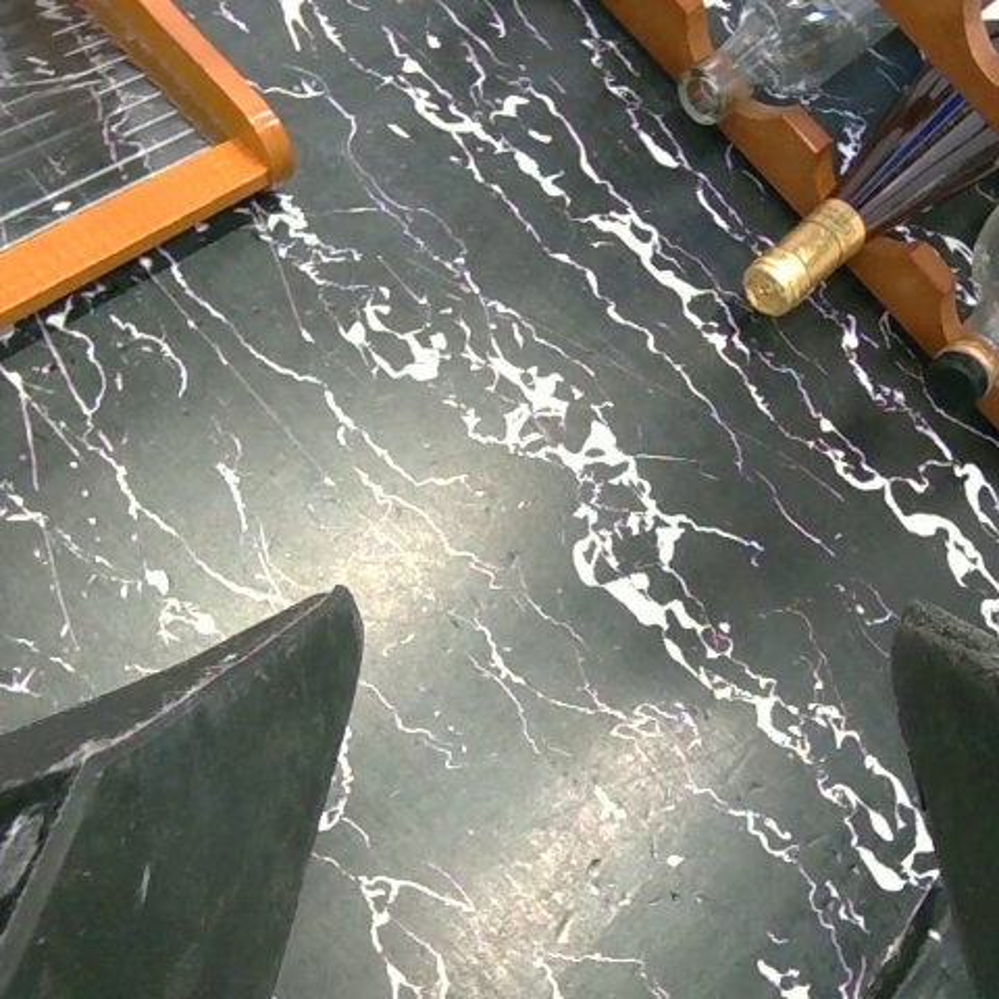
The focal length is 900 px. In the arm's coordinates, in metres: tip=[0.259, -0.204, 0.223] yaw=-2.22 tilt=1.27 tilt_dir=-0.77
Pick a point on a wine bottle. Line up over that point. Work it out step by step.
Wine bottle: pixel (933, 146)
Spot straight below the gripper: (407, 747)
Error right in the picture ≈ 0.221 m
Error up in the picture ≈ 0.297 m
Picture right, in the arm's axes = (cos(yaw), sin(yaw)) = (cos(-2.22), sin(-2.22)) = (-0.605, -0.797)
Picture up, in the arm's axes = (-sin(yaw), cos(yaw)) = (0.797, -0.605)
Move = error right × picture right + error up × picture up = 0.221 × (-0.605, -0.797) + 0.297 × (0.797, -0.605) = (0.103, -0.356) m
New position = tip + move = (0.259, -0.204) + (0.103, -0.356) = (0.362, -0.560) m
Length of the move = √(0.103² + (-0.356)²) = 0.371 m
Lined up already (within 0.02 m)? 0.371 ≥ 0.02, so no
